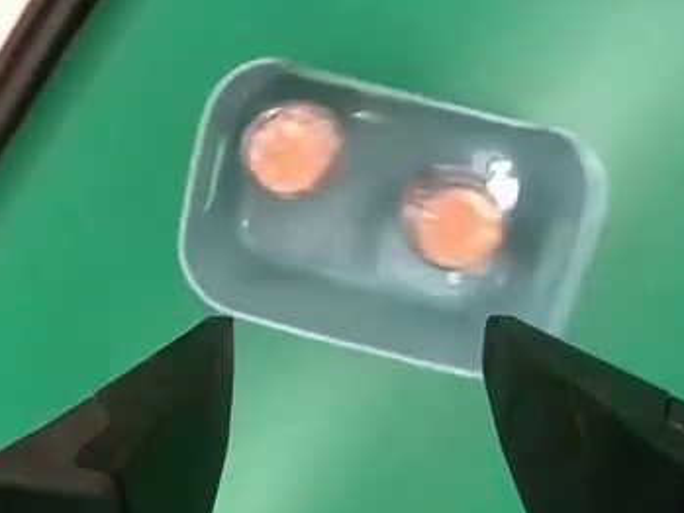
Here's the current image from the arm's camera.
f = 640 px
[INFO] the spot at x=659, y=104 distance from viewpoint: 28.9 centimetres
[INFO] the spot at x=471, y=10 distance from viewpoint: 28.2 centimetres
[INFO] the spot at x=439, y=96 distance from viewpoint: 29.2 centimetres
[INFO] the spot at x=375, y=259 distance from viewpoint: 30.7 centimetres
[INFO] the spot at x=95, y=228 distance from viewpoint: 31.5 centimetres
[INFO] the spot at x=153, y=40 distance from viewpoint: 29.1 centimetres
